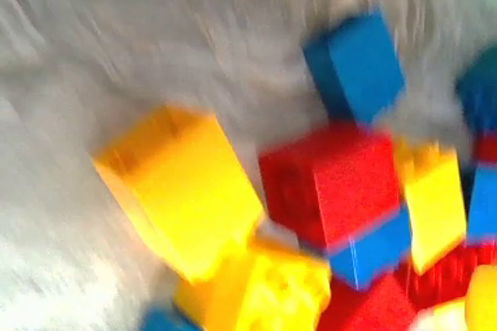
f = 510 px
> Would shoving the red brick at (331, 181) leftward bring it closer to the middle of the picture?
yes
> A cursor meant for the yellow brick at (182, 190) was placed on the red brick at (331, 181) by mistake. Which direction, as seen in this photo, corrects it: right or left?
left
